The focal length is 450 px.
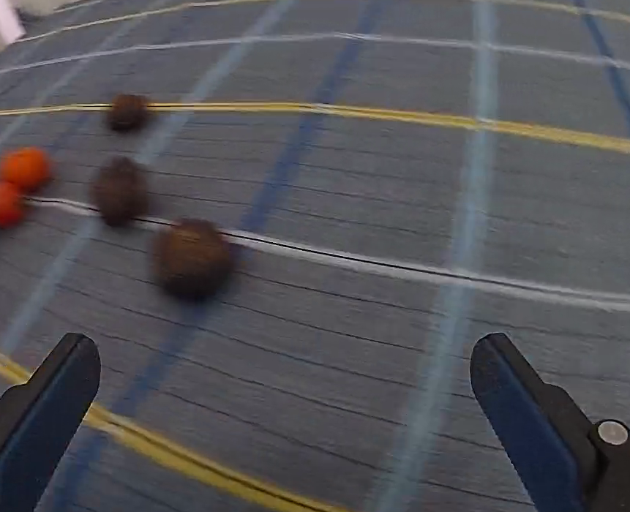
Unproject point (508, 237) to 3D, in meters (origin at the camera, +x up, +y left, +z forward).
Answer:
(0.007, -0.090, 0.196)

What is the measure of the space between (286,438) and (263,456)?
0.011 meters

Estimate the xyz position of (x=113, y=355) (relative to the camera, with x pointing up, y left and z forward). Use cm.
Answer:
(-4.7, 9.1, 18.8)

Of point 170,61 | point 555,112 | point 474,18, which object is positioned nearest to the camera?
point 555,112

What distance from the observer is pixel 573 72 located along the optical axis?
0.270m

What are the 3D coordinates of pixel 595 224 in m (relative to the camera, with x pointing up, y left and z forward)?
(0.012, -0.138, 0.190)

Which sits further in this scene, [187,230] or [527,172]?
[527,172]

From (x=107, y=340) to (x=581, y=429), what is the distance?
19.2cm

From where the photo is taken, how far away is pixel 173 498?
0.144m

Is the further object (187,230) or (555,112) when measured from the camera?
(555,112)

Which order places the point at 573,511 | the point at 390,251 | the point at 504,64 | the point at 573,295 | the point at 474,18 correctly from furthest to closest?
the point at 474,18, the point at 504,64, the point at 390,251, the point at 573,295, the point at 573,511

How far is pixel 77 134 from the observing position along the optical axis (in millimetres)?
320

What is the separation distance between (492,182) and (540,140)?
50 mm

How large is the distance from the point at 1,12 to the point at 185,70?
176.3 cm

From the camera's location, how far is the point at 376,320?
18.2 cm

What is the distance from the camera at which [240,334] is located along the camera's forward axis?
187 mm

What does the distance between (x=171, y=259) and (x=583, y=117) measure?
25.3cm

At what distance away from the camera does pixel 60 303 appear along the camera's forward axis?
213 millimetres

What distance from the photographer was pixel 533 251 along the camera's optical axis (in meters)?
0.188

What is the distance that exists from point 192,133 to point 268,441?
0.694 ft

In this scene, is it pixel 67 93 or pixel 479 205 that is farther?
pixel 67 93

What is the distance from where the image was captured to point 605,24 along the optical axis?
12.27 inches

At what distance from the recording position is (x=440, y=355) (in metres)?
0.167
